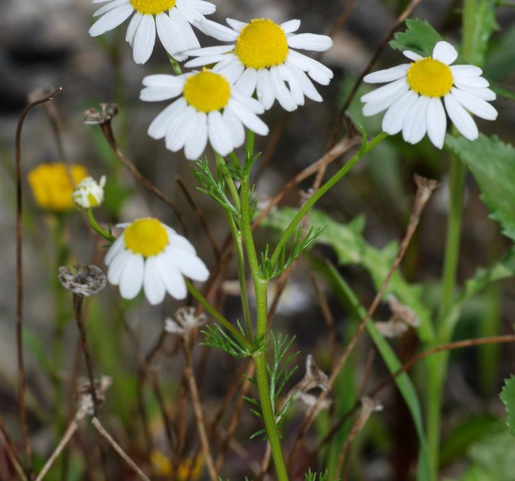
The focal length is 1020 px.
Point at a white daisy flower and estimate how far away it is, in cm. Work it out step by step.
Position in the image: (267, 60)
Endpoints: (187, 51), (332, 77)
Apparent span = √((332 − 187)² + (77 − 51)²) = 147 px
Real span ≈ 2.2 cm
Depth = focal length × real span ÷ apparent span = 1020 × 2.2 ÷ 147 = 15.3 cm
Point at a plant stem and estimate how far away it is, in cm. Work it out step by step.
Position in the image: (324, 191)
Endpoints: (270, 260), (382, 132)
Apparent span = √((382 − 270)² + (260 − 132)²) = 170 px
Real span ≈ 2.6 cm
Depth = focal length × real span ÷ apparent span = 1020 × 2.6 ÷ 170 = 15.6 cm
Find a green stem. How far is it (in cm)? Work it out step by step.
Position in the image: (260, 321)
Endpoints: (249, 132), (279, 478)
Apparent span = √((279 − 249)² + (478 − 132)²) = 347 px
Real span ≈ 5.3 cm
Depth = focal length × real span ÷ apparent span = 1020 × 5.3 ÷ 347 = 15.6 cm
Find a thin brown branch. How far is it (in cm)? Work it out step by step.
Position in the image: (20, 282)
Endpoints: (29, 104), (29, 475)
Apparent span = 475 − 104 = 371 px
Real span ≈ 7.1 cm
Depth = focal length × real span ÷ apparent span = 1020 × 7.1 ÷ 371 = 19.5 cm
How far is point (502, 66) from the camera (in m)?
0.243
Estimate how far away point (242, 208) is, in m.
0.153
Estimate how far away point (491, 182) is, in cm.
19.5
